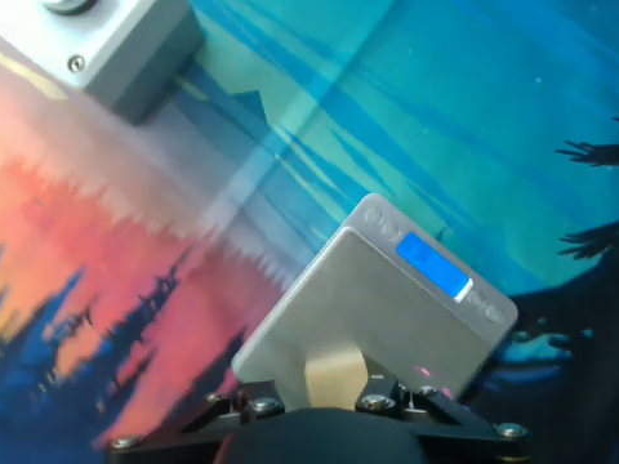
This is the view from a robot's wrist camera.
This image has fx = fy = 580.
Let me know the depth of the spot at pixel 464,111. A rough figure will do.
32cm

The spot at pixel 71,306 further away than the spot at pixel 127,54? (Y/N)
Y

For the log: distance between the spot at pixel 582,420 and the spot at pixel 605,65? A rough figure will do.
20cm

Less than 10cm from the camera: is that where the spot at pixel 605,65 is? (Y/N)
N

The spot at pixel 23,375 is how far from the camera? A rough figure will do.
32cm

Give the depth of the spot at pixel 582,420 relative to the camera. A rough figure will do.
31cm

